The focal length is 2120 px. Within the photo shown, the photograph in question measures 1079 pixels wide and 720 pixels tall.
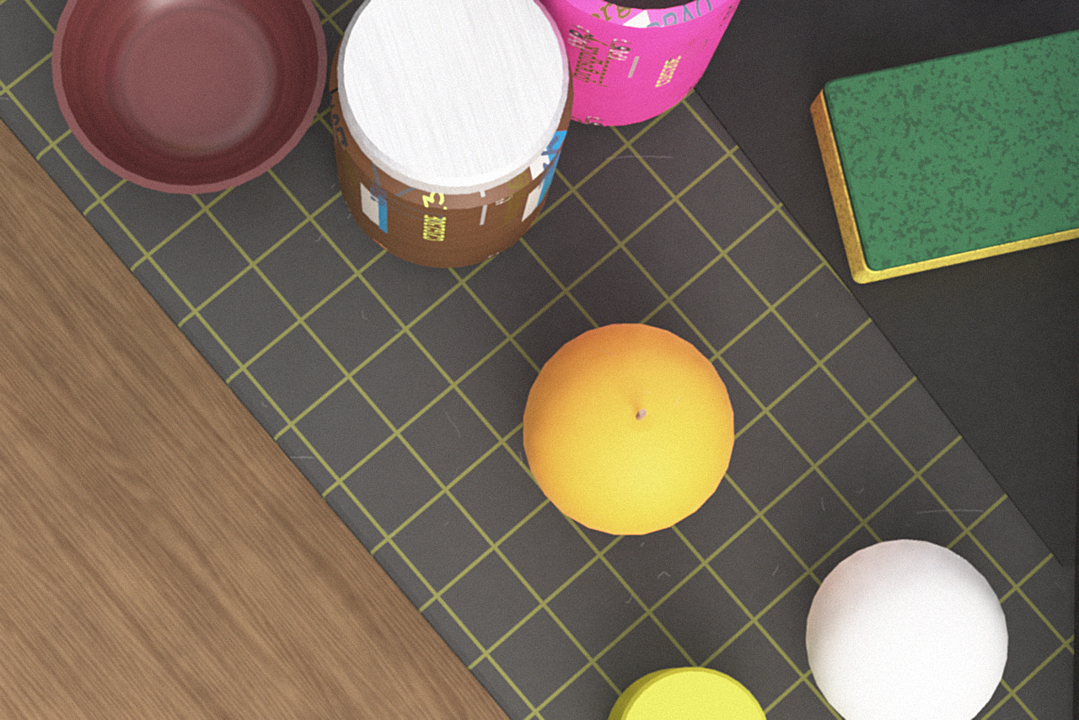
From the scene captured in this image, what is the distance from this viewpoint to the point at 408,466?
0.74m

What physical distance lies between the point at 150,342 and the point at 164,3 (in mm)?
659

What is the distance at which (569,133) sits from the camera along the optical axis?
0.76 m

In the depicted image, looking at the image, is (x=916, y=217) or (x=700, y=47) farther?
(x=916, y=217)

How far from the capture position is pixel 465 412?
0.74m

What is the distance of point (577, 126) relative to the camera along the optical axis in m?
0.76

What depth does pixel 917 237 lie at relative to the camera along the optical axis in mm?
733

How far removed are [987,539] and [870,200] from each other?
12.8 centimetres

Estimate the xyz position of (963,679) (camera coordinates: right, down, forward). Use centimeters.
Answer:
(13.6, 10.3, 68.0)

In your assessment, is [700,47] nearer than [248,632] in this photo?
Yes

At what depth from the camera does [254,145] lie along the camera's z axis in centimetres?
74.4

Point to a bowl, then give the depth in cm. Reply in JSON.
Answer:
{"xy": [189, 86], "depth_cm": 75.2}

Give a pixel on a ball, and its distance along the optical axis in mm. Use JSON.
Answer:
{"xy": [906, 635], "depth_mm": 677}

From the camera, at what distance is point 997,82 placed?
744mm

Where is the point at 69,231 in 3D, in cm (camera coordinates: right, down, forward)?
(-31.1, -8.5, 139.8)

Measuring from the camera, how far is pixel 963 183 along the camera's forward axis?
2.419 ft

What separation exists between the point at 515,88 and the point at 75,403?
804mm

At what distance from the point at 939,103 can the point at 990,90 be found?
0.02 meters

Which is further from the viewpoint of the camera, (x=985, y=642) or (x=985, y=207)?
(x=985, y=207)
